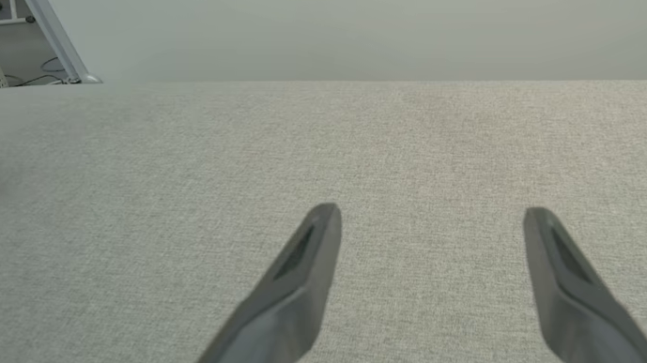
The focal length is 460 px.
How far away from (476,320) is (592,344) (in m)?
0.175

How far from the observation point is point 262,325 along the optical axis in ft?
0.251

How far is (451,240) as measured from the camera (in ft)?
0.897

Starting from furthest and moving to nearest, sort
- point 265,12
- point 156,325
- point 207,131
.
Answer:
point 265,12 → point 207,131 → point 156,325

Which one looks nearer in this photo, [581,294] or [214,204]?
[581,294]

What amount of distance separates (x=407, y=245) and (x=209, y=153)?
196mm

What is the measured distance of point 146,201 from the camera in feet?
1.194

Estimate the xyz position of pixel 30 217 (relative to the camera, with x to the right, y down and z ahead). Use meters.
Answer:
(-0.211, 0.026, 0.379)

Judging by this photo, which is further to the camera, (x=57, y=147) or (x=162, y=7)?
(x=162, y=7)

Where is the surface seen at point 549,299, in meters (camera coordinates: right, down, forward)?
(0.041, 0.022, 0.078)

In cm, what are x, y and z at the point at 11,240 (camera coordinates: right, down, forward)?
(-21.4, 4.1, 36.2)

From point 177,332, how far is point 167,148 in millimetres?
193

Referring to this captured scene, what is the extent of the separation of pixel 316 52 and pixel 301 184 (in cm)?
42.3

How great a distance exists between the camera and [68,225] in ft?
1.183

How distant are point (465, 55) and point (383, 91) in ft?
0.776

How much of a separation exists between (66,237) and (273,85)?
244 mm

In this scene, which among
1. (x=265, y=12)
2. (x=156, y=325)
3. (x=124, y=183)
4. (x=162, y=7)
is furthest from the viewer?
(x=162, y=7)

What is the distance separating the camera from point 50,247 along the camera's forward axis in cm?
34.7

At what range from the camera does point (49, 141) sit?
0.473m

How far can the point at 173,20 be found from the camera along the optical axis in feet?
2.571

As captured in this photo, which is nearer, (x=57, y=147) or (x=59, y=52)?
(x=57, y=147)

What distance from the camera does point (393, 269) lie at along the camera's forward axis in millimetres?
266

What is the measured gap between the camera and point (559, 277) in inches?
3.07
